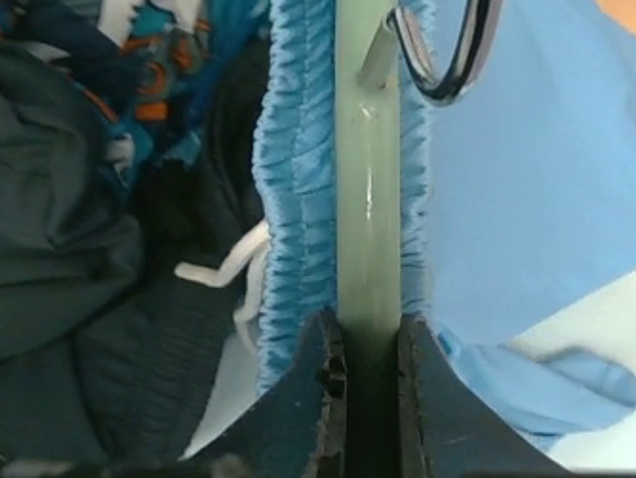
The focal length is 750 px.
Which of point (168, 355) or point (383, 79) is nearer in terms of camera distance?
point (383, 79)

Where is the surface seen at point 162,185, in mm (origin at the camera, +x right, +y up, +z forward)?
(-79, 27, 390)

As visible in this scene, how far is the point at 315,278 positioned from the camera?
14.8cm

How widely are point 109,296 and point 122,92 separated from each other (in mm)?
110

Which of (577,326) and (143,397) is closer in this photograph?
(143,397)

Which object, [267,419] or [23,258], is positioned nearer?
[267,419]

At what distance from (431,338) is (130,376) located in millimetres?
254

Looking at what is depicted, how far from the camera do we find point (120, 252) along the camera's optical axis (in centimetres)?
33.5

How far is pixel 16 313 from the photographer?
1.072 feet

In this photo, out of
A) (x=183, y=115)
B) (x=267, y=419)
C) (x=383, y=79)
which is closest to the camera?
(x=267, y=419)

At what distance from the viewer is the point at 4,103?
0.911 feet

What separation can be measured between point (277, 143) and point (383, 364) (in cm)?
5.5

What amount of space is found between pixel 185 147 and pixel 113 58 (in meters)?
0.058

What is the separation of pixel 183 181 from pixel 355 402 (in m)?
0.309

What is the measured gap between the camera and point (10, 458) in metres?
0.340

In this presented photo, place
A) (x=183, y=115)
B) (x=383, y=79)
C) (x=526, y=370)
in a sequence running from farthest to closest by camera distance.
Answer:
(x=526, y=370)
(x=183, y=115)
(x=383, y=79)

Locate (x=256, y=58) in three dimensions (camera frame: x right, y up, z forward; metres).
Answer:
(-0.030, 0.089, 0.373)

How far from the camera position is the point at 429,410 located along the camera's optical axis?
0.094 metres

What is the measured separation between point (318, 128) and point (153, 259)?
23.6cm

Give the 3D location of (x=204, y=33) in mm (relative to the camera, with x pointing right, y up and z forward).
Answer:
(-57, 106, 390)

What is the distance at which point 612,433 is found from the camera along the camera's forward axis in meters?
0.524

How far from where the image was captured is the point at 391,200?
0.133 m

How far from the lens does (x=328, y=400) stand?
0.100m
